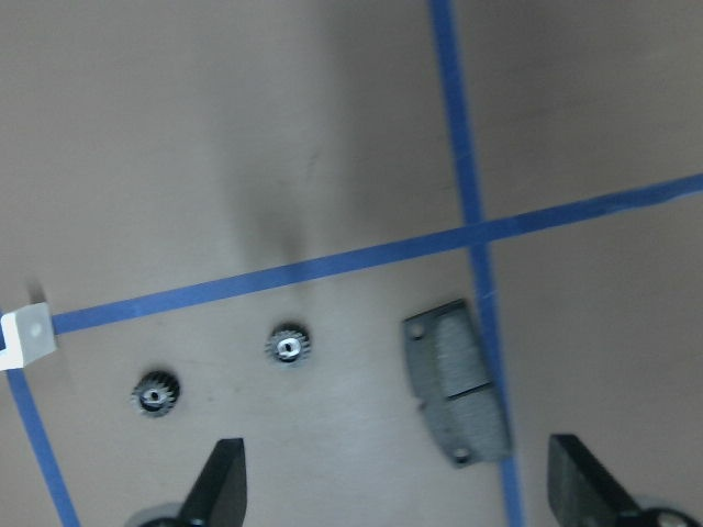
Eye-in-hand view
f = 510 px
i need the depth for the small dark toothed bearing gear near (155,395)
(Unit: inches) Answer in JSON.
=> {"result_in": 10.3}
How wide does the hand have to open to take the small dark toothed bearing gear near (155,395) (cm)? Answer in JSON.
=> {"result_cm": 2.2}
